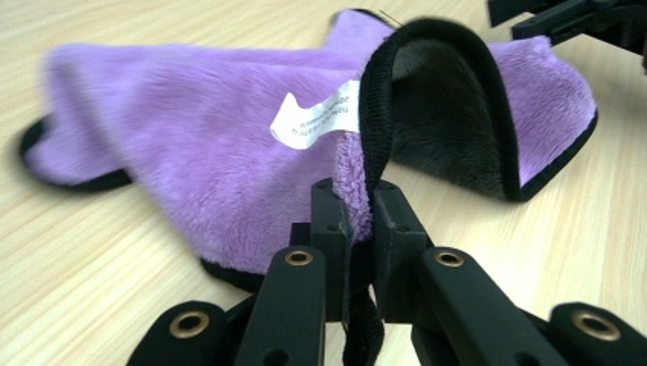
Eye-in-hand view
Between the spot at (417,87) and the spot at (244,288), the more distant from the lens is the spot at (417,87).
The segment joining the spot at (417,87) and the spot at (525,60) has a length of 98 millimeters.
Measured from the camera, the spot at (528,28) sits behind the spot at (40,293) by 67 millimeters.
